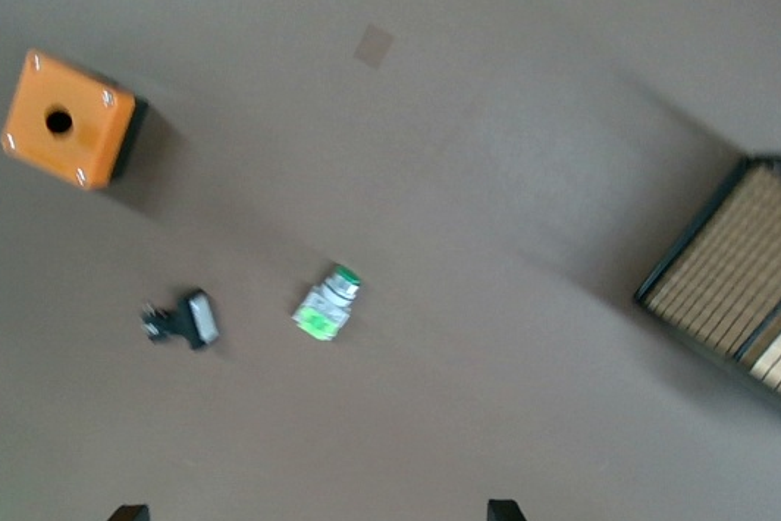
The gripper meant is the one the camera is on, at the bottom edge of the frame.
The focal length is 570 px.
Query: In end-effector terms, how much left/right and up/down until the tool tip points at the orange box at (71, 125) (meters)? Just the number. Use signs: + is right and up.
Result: [-0.213, +0.173]
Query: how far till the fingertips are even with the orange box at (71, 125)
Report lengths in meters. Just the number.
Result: 0.290
